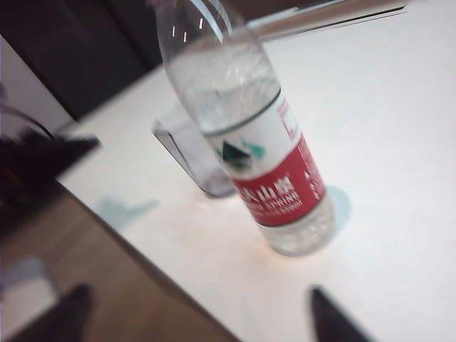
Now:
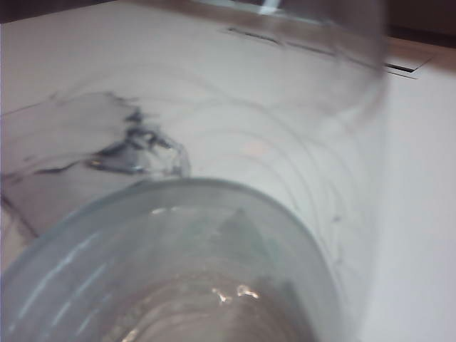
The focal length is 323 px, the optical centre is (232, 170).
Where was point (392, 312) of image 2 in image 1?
[387, 144]
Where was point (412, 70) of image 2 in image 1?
[402, 7]
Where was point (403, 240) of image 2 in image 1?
[393, 110]
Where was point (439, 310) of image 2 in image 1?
[415, 133]
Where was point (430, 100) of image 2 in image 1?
[415, 21]
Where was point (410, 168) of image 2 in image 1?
[399, 71]
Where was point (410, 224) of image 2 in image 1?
[398, 101]
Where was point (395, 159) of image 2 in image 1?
[388, 70]
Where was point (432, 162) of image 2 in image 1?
[414, 61]
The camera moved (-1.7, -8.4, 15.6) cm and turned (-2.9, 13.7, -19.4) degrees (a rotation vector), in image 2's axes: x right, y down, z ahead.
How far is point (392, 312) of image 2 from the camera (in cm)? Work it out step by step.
Same point in image 1: (387, 144)
Lens distortion: small
Without the rotation = (387, 144) rotated by (2.9, -13.7, 19.4) degrees = (304, 167)
Parallax in y = 167 − 312 = -145 px
Pixels from centre = 167 − 170 = -3 px
Depth = (focal length × move down − pixels from centre × move ahead) / parallax = (323 × (-8.4) − (-3) × 15.6) / (-145) = (-2713.2 − (-46.8)) / (-145) = -2666.4 / (-145) = 18.4 cm
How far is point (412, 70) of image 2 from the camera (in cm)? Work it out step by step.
Same point in image 1: (402, 7)
Lens distortion: small
Without the rotation = (402, 7) rotated by (2.9, -13.7, 19.4) degrees = (358, 53)
Parallax in x = 358 − 412 = -54 px
Pixels from centre = 358 − 232 = 126 px
Depth = (focal length × move right − pixels from centre × move ahead) / parallax = (323 × (-1.7) − 126 × 15.6) / (-54) = (-549.1 − 1965.6) / (-54) = -2514.7 / (-54) = 46.6 cm
